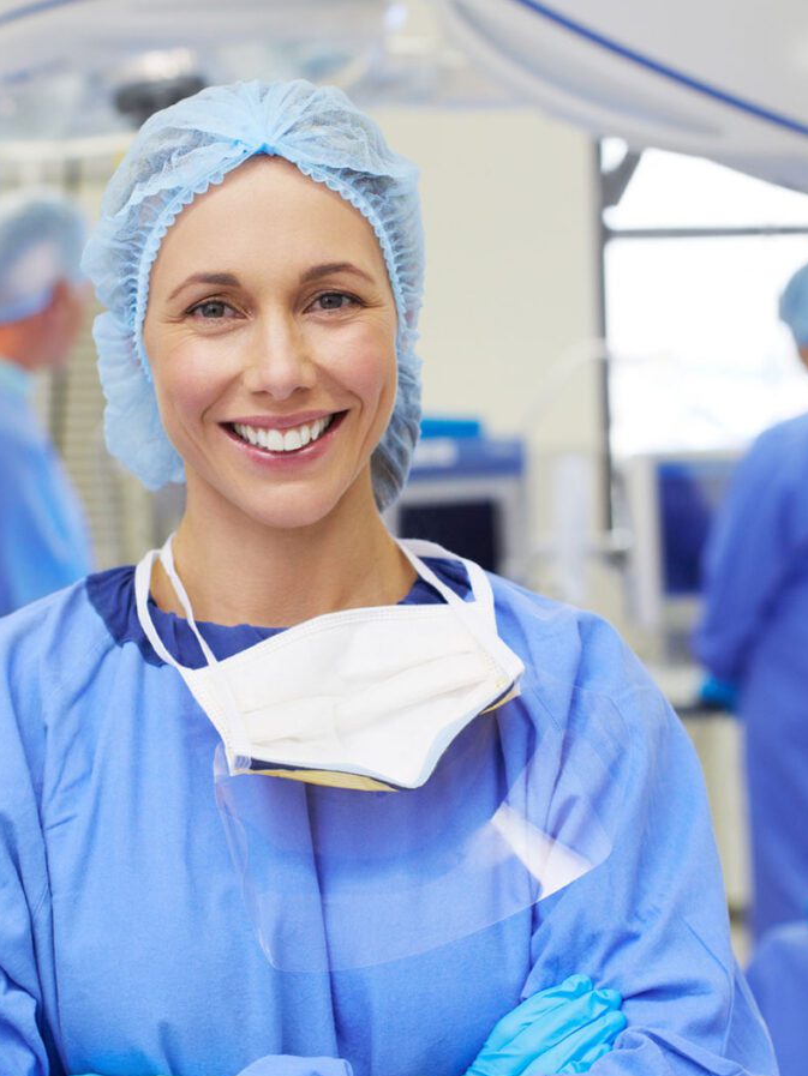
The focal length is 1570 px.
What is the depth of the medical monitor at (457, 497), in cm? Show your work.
Opposite edges: (484, 432), (485, 569)
Physical span ≈ 27.0 cm
Apparent span = sqrt((485 - 484)^2 + (569 - 432)^2) = 137 px
Distance = focal length * physical span / apparent span = 1570 * 27.0 / 137 = 309.4 cm
